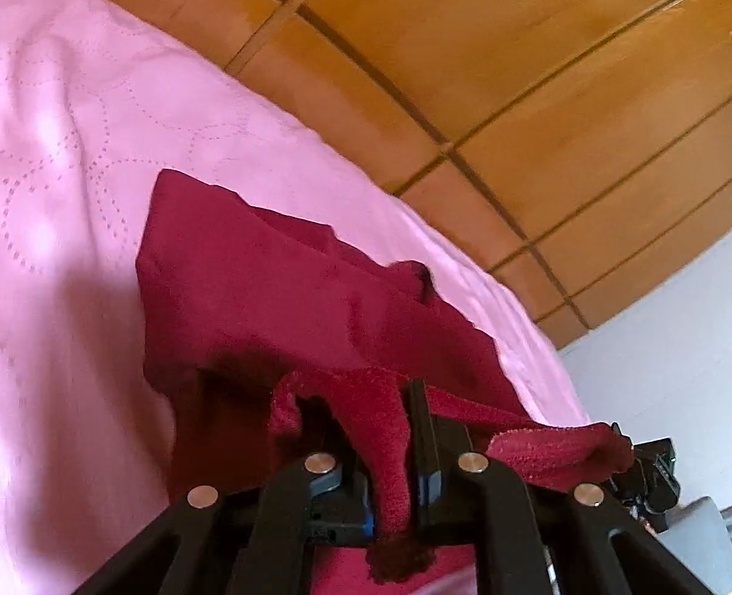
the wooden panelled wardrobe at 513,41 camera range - 472 mm
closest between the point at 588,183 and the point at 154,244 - The point at 154,244
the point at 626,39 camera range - 448 mm
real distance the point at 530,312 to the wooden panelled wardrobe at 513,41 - 858 mm
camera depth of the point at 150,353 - 171 mm
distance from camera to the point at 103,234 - 189 mm
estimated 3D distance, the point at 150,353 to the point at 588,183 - 894 mm
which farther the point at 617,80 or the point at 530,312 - The point at 530,312
